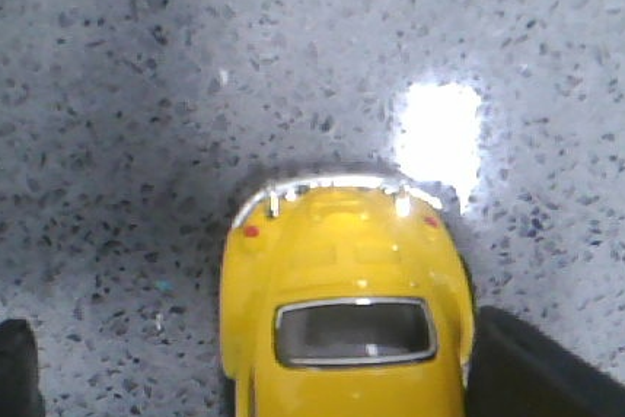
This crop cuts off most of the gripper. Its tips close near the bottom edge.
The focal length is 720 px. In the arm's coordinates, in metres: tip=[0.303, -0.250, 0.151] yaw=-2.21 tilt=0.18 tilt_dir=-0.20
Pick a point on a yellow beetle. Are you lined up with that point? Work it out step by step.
Yellow beetle: pixel (346, 318)
Where the gripper would land: (246, 402)
Error right in the image ≈ 0.015 m
Error up in the image ≈ 0.015 m
Image right, in the arm's axes = (cos(yaw), sin(yaw)) = (cos(-2.21), sin(-2.21)) = (-0.597, -0.803)
Image up, in the arm's axes = (-sin(yaw), cos(yaw)) = (0.803, -0.597)
Move = error right × image right + error up × image up = 0.015 × (-0.597, -0.803) + 0.015 × (0.803, -0.597) = (0.003, -0.021) m
New position = tip + move = (0.303, -0.250) + (0.003, -0.021) = (0.306, -0.271) m
Length of the move = √(0.003² + (-0.021)²) = 0.021 m
Lined up (within 0.02 m)? 0.021 ≥ 0.02, so no
